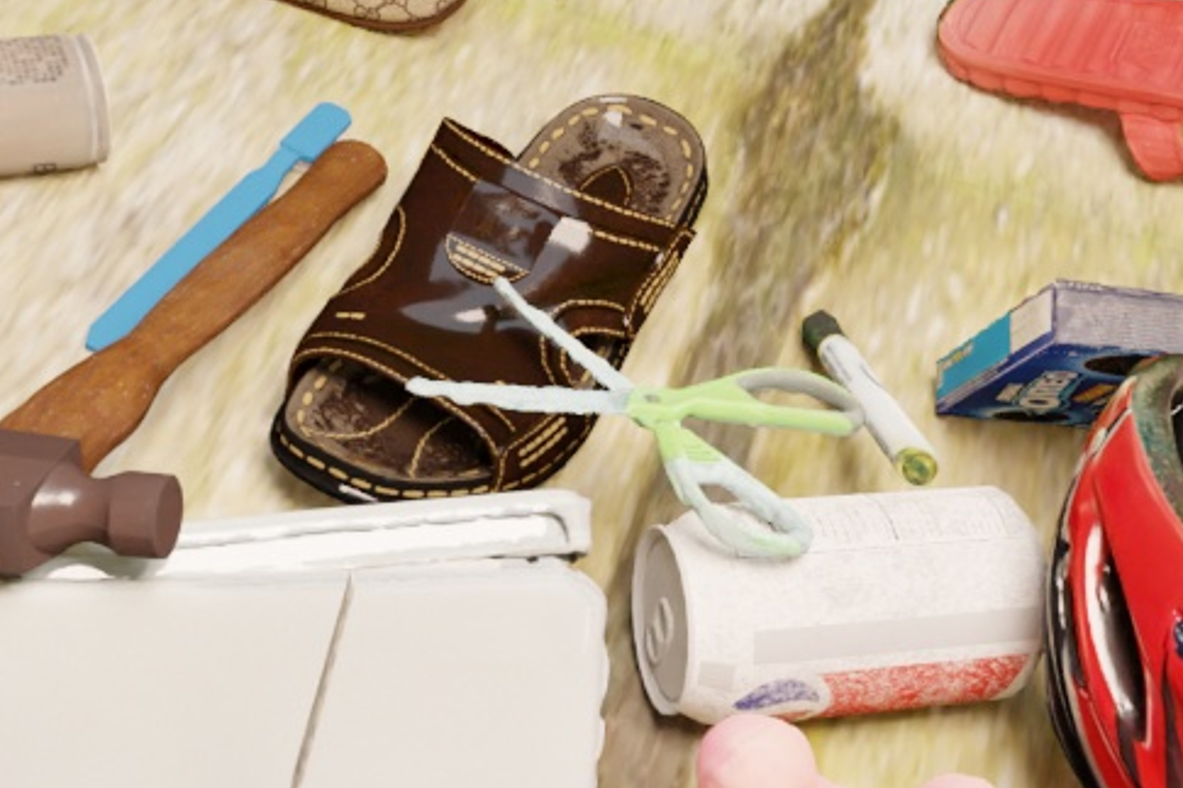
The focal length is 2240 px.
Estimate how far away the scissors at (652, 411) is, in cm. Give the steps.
Edge pixels: (418, 379), (782, 560)
Actual size across the view ≈ 14.3 cm
Size in pixels = √((782 − 418)² + (560 − 379)²) = 407 px
Distance = focal length × actual size / size in pixels = 2240 × 14.3 / 407 = 78.7 cm
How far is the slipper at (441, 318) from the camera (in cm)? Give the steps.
Edge pixels: (596, 95), (380, 500)
Actual size across the view ≈ 18.0 cm
Size in pixels = √((596 − 380)² + (500 − 95)²) = 459 px
Distance = focal length × actual size / size in pixels = 2240 × 18.0 / 459 = 87.8 cm
